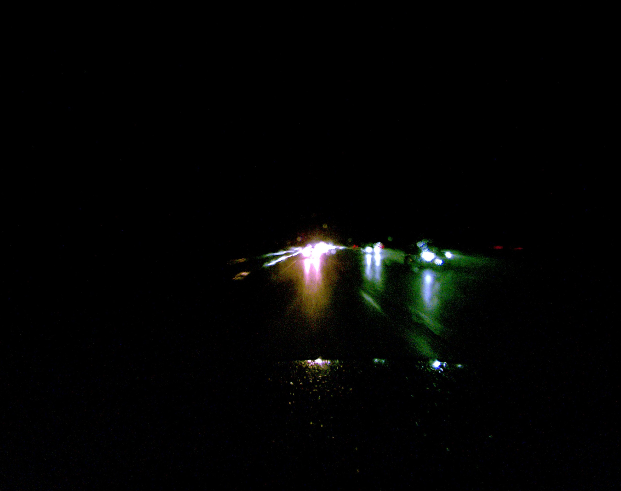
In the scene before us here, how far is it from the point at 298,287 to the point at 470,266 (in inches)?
466

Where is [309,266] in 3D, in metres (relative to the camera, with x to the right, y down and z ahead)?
(-0.20, 1.50, 17.33)

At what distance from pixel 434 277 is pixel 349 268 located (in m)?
5.95

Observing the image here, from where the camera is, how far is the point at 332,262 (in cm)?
2108

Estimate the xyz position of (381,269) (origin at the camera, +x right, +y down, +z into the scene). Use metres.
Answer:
(4.52, 1.39, 14.09)

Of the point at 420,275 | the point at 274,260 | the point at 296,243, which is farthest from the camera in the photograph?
the point at 296,243

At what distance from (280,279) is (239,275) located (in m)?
3.57

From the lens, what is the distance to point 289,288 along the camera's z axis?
28.6 feet

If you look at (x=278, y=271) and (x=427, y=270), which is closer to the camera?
(x=427, y=270)

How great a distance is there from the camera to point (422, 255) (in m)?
15.3

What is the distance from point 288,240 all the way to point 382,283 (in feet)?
211

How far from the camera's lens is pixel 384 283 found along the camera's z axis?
9.09 metres

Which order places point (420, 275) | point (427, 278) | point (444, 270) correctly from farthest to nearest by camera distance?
point (444, 270) > point (420, 275) > point (427, 278)

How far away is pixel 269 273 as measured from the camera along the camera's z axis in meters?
14.1

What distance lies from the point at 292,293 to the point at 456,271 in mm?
9787

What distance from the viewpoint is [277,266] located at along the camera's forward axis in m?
18.6

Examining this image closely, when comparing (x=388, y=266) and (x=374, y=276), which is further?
(x=388, y=266)

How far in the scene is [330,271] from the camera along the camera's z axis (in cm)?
1402

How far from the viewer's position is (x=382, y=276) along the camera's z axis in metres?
11.1

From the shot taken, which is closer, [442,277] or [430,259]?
[442,277]

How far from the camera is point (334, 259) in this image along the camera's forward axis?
25.9 metres

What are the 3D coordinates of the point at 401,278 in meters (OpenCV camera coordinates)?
(4.24, 1.43, 10.35)

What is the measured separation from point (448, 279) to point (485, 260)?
436 inches
